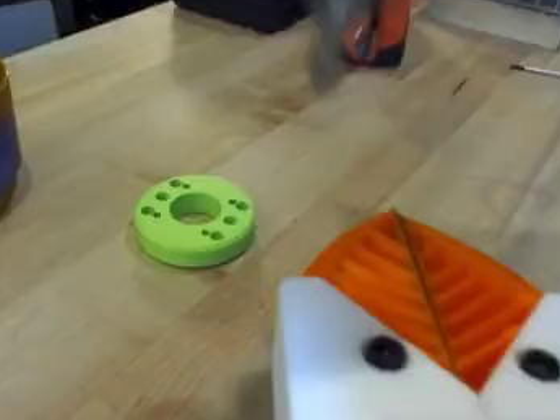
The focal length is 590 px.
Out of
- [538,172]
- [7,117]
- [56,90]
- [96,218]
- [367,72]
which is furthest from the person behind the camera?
[367,72]

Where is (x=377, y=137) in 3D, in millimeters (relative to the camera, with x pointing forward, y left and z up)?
(570, -93, 70)

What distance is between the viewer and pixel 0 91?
0.38 metres

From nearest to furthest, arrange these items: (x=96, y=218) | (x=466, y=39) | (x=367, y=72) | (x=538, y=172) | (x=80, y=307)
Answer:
1. (x=80, y=307)
2. (x=96, y=218)
3. (x=538, y=172)
4. (x=367, y=72)
5. (x=466, y=39)

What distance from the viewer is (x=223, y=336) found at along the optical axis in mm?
363

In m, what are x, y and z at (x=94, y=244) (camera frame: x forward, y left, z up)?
(0.418, 0.133, -0.024)

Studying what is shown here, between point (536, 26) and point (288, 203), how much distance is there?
19.68 inches

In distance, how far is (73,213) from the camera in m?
0.44

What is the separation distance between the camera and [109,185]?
0.47m

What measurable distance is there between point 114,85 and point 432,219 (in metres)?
0.35

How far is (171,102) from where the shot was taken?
0.59 m

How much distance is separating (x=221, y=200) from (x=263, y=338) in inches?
4.67

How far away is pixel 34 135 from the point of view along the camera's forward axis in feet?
1.72

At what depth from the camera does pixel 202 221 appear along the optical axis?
44.4cm

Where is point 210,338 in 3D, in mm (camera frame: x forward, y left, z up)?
(360, 43, -79)

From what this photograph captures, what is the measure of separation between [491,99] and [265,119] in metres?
0.26

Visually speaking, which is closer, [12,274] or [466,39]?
[12,274]

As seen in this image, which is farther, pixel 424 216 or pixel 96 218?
pixel 424 216

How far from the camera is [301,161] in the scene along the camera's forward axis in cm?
52.6

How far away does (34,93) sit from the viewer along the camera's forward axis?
0.59 meters

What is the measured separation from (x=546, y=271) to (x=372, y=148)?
0.19 m

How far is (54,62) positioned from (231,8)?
0.780ft

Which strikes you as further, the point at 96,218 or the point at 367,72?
the point at 367,72
